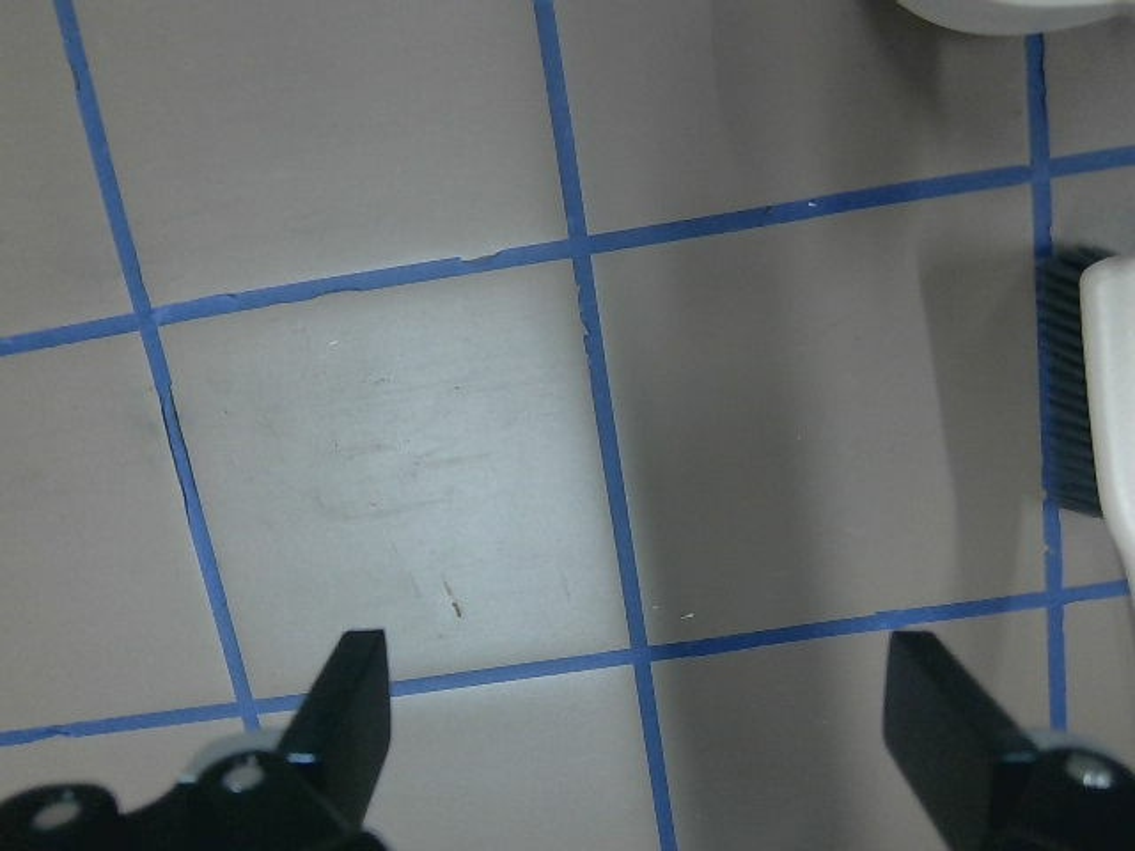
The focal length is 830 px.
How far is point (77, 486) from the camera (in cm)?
47.0
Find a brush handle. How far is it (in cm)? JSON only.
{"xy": [1109, 282], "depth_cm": 38.6}
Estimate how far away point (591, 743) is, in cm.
49.9
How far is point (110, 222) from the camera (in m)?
0.44
